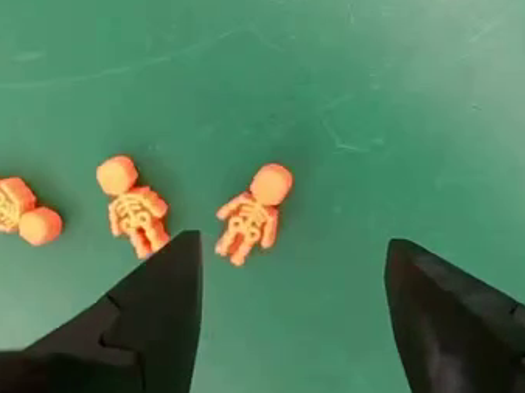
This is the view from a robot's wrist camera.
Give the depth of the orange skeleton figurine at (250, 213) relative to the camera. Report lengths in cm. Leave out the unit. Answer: 16.7
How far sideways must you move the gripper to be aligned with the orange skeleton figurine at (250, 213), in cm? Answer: left by 1.0
